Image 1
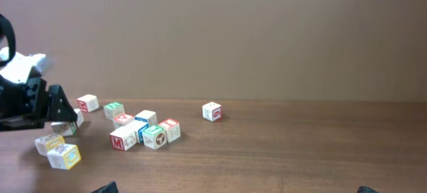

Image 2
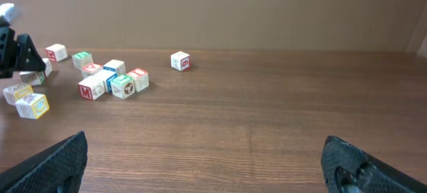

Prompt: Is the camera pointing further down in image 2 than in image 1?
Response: Yes.

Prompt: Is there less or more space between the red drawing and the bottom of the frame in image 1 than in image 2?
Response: Less.

